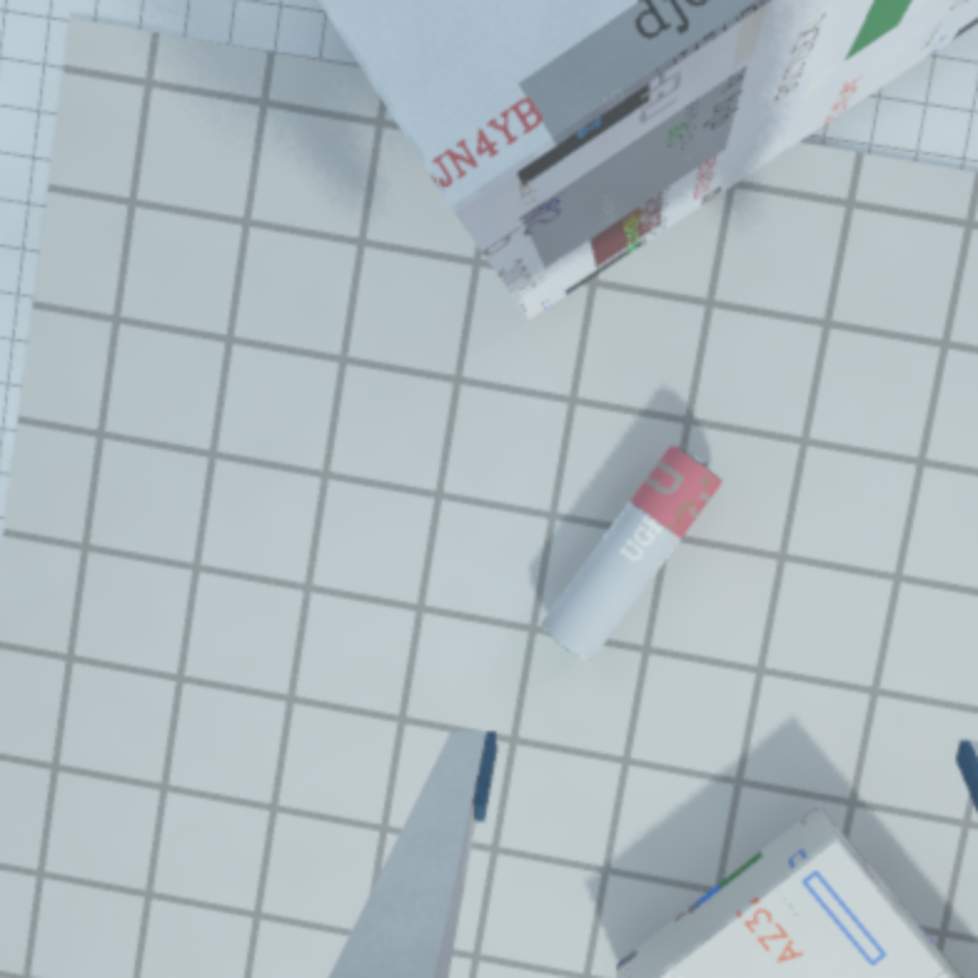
The remaining forward travel before the fingers are even with the battery is seven centimetres.
The lateral and vertical move bringing the gripper in line with pixel 896,268 is five centimetres right and four centimetres up.
The hand-frame displacement from the fingertips to pixel 405,145 is seven centimetres left, six centimetres up and thirteen centimetres forward.
Measured from the fingertips, pixel 310,420 is thirteen centimetres away.
Along the tool axis, pixel 896,268 sits beyond the tool tip by eleven centimetres.
With respect to the fingers, the battery is located on the left.
